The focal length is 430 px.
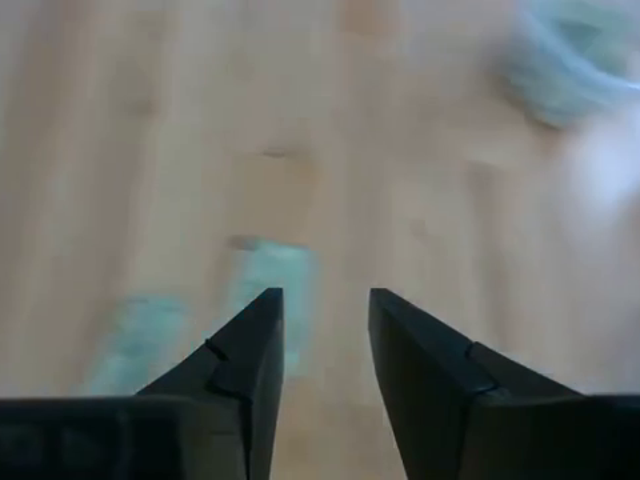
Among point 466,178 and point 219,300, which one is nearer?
point 219,300

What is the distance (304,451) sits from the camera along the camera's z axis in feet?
0.60

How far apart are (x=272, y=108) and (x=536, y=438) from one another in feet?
0.72

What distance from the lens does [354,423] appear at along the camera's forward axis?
19.3cm

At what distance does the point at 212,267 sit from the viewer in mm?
202

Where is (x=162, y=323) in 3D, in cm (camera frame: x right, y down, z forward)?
(-7.0, 3.7, 18.8)

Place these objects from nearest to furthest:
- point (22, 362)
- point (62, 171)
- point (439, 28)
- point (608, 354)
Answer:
point (22, 362)
point (62, 171)
point (608, 354)
point (439, 28)

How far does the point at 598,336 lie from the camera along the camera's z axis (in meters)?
0.23

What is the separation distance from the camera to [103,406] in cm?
3.4

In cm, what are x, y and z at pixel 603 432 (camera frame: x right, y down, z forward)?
(2.5, 1.7, 3.9)

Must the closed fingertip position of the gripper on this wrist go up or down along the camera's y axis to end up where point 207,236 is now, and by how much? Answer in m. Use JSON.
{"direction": "up", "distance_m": 0.020}

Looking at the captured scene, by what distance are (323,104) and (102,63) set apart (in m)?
0.12

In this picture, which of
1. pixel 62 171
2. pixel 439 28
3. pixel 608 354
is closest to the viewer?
pixel 62 171

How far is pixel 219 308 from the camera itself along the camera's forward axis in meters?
0.20

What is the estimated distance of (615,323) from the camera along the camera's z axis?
0.24 m

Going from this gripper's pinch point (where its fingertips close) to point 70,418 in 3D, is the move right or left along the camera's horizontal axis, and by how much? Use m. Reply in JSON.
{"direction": "left", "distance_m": 0.024}

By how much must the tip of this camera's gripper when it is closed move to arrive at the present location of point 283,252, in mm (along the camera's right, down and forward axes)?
(-22, -12, 101)

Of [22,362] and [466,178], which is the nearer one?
[22,362]

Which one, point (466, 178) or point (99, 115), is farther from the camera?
point (466, 178)

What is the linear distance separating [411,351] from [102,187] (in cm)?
17.9

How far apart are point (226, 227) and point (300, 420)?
3.74 inches

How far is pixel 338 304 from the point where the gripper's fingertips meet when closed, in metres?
0.10

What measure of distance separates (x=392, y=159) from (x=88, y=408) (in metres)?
0.23

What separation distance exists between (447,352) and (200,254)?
0.498 feet

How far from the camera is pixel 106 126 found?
8.40 inches

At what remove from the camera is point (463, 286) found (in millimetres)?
228

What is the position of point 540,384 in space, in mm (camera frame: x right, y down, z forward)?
(31, 21, 63)
